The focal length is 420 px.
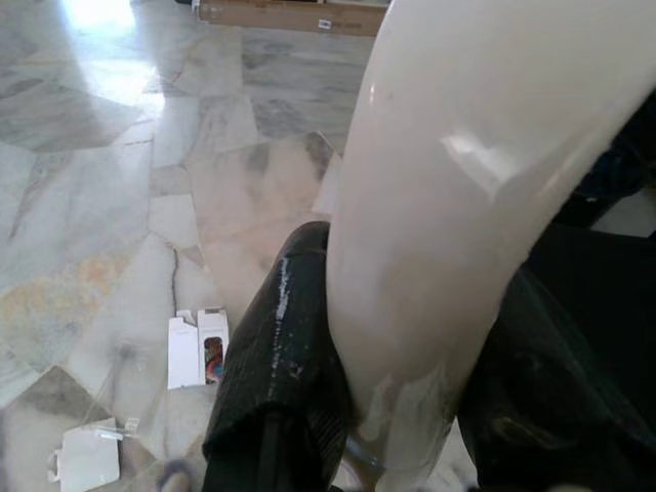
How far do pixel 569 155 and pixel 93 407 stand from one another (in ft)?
2.882

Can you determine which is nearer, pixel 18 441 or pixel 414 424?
pixel 414 424

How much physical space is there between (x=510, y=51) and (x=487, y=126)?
12mm

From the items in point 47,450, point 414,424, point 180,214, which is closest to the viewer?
point 414,424

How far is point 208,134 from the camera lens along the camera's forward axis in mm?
1255

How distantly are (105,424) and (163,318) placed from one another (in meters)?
0.218

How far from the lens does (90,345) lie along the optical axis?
32.46 inches

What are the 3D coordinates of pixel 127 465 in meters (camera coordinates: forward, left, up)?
(0.698, 0.335, -0.372)

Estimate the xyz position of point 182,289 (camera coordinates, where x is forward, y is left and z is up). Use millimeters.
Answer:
(913, 317, -101)

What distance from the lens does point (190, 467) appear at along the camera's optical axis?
702 mm

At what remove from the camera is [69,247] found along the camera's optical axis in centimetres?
96.6

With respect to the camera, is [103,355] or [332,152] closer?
[103,355]

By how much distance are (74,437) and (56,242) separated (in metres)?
0.470

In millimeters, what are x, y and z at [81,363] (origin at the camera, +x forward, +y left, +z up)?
(802, 474, -231)

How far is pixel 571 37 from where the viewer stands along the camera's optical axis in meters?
0.066

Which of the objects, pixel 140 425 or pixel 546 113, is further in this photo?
pixel 140 425

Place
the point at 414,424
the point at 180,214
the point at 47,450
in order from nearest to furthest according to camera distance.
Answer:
the point at 414,424
the point at 47,450
the point at 180,214

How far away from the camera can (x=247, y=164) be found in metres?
1.180

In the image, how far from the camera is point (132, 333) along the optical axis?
2.769 feet

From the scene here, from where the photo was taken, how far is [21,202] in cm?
104.4

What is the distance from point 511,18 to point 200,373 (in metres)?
0.798

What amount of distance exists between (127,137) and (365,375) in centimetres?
134.4

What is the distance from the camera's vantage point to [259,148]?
1.228 metres
